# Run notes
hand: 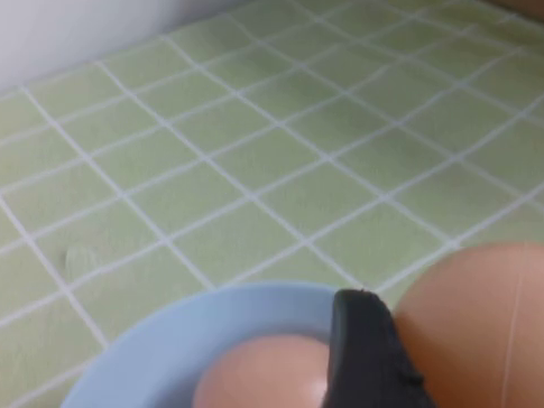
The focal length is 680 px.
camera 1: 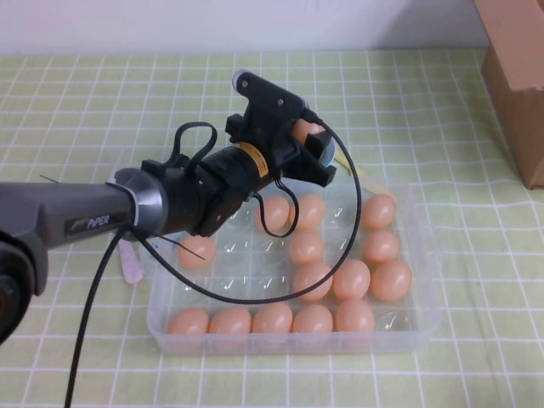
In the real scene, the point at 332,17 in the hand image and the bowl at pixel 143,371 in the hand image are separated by 388 mm, point to point.
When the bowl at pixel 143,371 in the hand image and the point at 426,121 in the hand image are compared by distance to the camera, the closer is the bowl at pixel 143,371 in the hand image.
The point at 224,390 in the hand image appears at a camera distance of 220 mm.
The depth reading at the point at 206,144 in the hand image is 417 mm.
